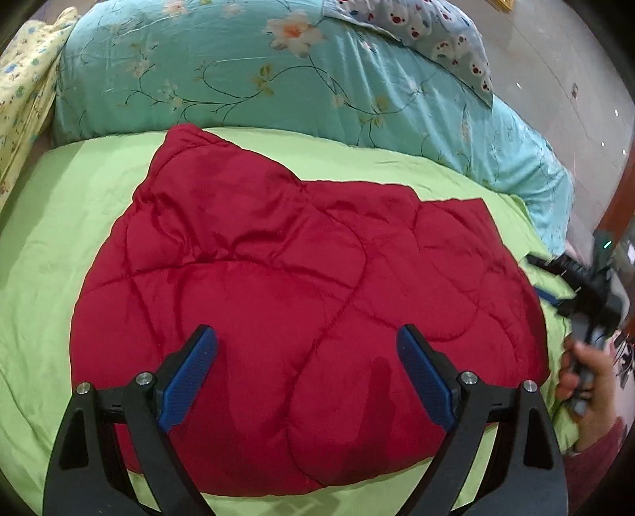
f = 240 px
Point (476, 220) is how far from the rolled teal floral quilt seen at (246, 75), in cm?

I get 45.6 cm.

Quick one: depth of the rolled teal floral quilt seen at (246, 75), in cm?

The depth is 35.4 cm.

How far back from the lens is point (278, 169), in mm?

Point (278, 169) sits about 223 mm away.

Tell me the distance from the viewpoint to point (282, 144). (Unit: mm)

437 mm from the camera.

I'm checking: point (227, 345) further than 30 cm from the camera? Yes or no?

no

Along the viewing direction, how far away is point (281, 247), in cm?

Looks like 18.7 cm.

